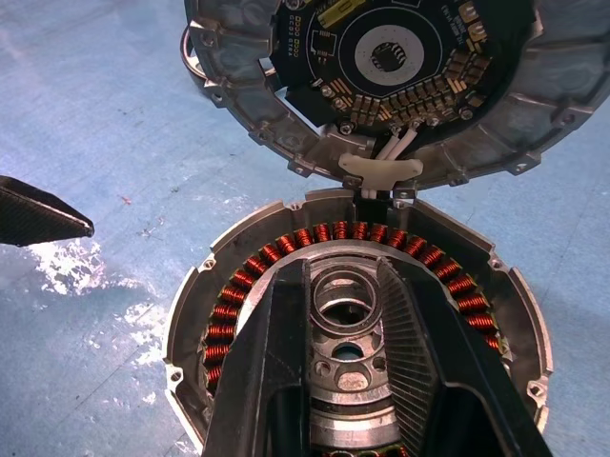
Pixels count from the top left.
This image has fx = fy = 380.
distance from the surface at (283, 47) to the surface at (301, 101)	16 mm
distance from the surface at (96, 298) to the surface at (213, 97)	107 mm
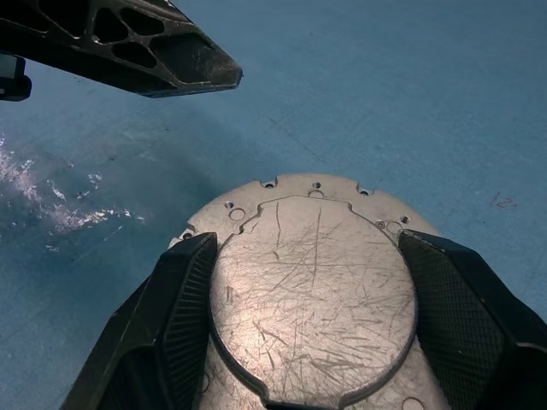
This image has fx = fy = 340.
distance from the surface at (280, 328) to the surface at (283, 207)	40 mm
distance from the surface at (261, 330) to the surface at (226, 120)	161 mm
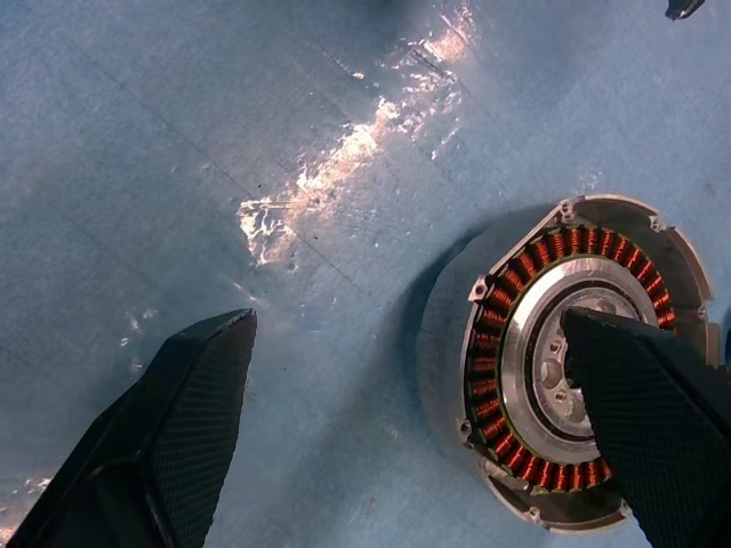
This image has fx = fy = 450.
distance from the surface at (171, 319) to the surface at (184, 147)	46 mm
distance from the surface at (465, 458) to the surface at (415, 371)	31 mm
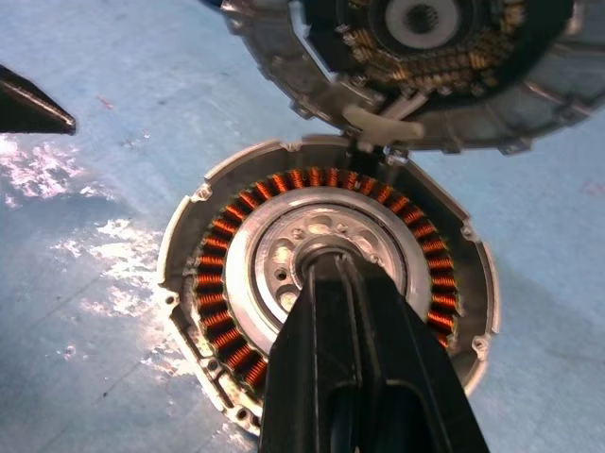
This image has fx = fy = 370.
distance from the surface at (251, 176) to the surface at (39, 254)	89 mm
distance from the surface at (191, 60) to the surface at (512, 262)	184 mm
